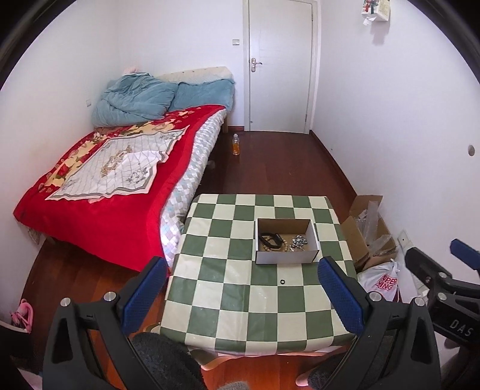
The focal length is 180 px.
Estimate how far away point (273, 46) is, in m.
1.65
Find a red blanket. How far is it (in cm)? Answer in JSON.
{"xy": [119, 229], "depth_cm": 61.4}
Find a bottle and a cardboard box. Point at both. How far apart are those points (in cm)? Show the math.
Bottle: pixel (235, 142), depth ≈ 187.3 cm
Cardboard box: pixel (287, 228), depth ≈ 59.4 cm
Gap in the image plane ≈ 75.3 cm
Depth gap = 187.3 - 59.4 = 127.9 cm
Distance = √(gap in the image plane² + depth gap²) = √(75.3² + 127.9²) = 148.4 cm
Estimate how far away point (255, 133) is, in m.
2.46
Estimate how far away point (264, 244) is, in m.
0.57
